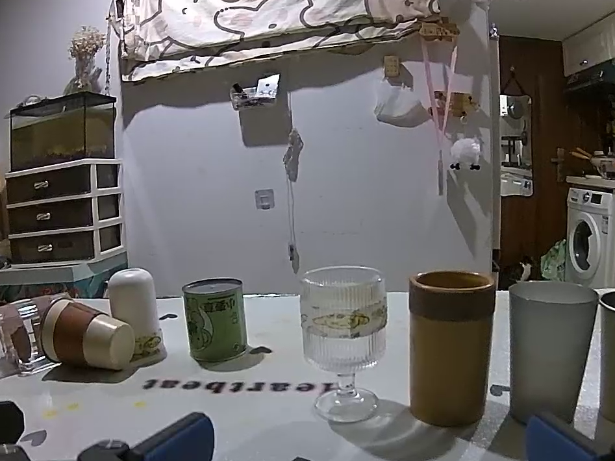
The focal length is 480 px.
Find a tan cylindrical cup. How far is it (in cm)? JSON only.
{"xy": [452, 304], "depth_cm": 35.1}
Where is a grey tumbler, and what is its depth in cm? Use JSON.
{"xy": [552, 316], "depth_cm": 33.8}
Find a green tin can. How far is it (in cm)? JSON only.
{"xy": [213, 304], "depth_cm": 50.2}
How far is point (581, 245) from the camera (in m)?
2.922
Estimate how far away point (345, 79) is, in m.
1.219
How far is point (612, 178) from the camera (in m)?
2.699
